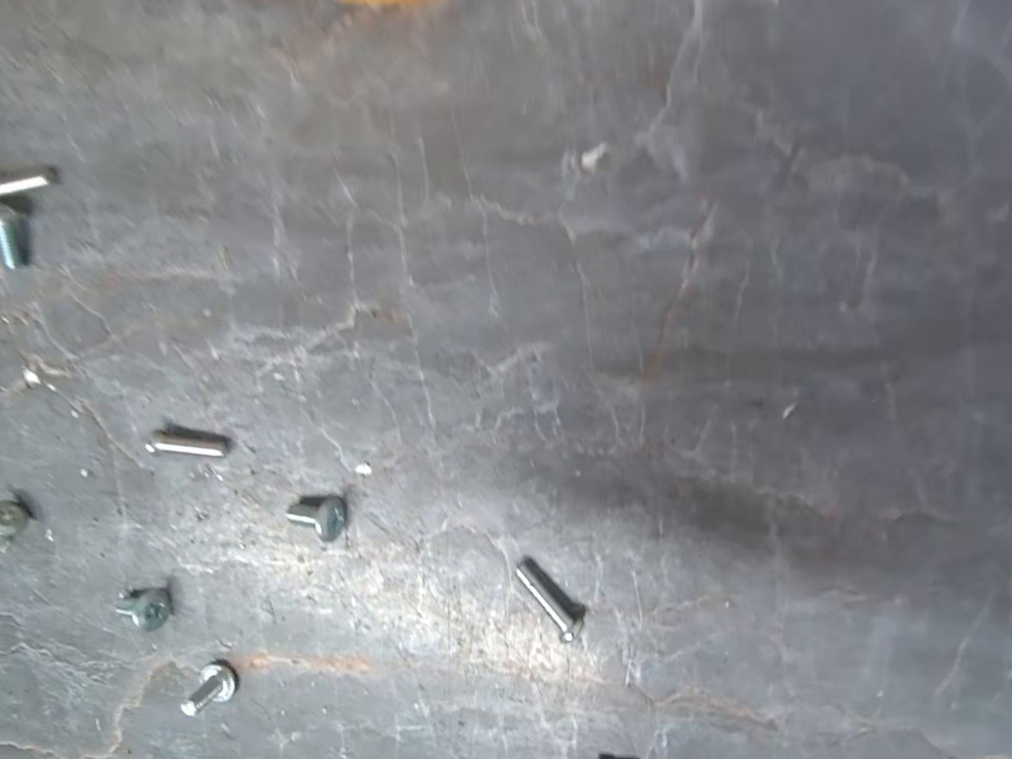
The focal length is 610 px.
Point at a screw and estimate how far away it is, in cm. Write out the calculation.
Position in the image: (567, 615)
Endpoints: (526, 557), (579, 633)
Size in the image = sqrt((579 - 526)^2 + (633 - 557)^2) = 93 px
Physical size: about 2.4 cm
Distance from the camera = focal length * physical size / size in the image = 610 * 2.4 / 93 = 15.7 cm
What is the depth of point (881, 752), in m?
0.16
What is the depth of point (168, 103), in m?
0.17
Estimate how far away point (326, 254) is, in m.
0.16
